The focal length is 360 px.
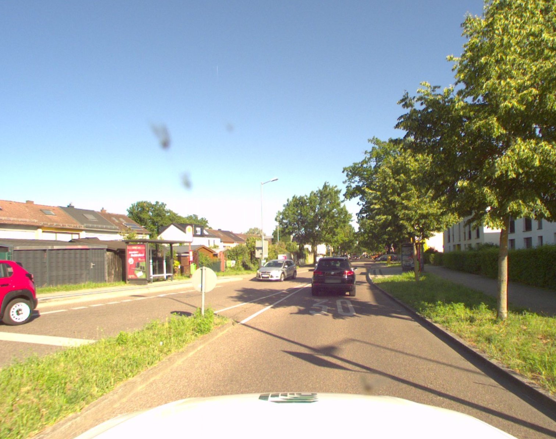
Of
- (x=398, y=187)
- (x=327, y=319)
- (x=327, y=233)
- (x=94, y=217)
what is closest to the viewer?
(x=327, y=319)

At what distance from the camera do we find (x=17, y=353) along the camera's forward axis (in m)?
5.58

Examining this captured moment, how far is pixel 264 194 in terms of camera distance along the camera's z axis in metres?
34.1

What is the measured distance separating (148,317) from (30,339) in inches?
109

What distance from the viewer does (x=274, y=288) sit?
691 inches

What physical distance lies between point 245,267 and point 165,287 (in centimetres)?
1841

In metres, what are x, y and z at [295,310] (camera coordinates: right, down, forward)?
(0.55, 2.63, 10.23)

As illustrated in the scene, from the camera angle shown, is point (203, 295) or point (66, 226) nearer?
point (203, 295)

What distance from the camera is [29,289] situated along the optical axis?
330 inches

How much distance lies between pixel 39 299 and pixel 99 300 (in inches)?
156

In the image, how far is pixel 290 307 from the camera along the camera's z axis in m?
10.8

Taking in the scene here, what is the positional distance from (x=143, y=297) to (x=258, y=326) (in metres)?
7.52

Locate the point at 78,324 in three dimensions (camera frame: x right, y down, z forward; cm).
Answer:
(-460, 240, 814)

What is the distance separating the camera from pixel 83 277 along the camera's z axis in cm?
1743

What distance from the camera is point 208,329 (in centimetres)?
667

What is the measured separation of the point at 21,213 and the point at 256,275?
90.6 ft

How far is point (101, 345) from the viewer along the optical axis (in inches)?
209

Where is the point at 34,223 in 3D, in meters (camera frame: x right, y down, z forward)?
(-24.88, 0.51, 37.23)

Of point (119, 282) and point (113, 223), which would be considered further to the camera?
point (113, 223)

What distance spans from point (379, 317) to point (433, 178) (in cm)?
383

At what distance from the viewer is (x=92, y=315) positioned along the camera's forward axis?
944cm

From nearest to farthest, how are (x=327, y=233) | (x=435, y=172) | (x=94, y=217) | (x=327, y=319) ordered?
(x=435, y=172), (x=327, y=319), (x=94, y=217), (x=327, y=233)

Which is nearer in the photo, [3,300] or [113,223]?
[3,300]
